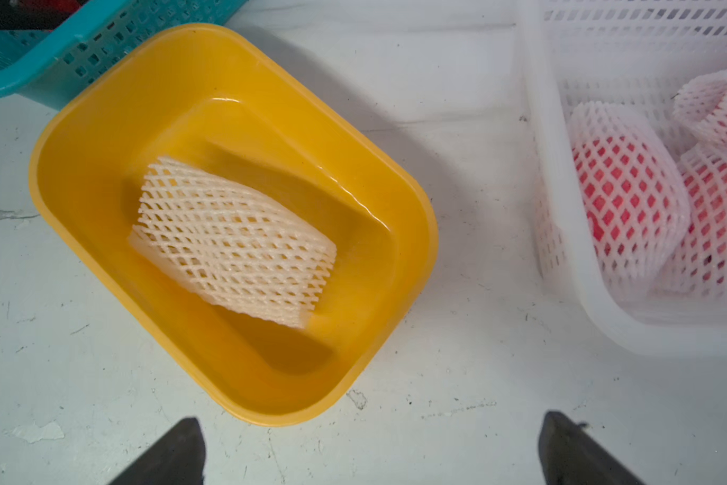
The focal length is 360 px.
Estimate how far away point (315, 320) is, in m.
0.260
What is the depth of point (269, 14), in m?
0.335
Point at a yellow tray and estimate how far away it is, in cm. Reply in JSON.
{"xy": [196, 100], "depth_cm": 29.4}
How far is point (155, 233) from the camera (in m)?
0.240
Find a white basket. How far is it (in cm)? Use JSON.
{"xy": [651, 3], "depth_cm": 28.1}
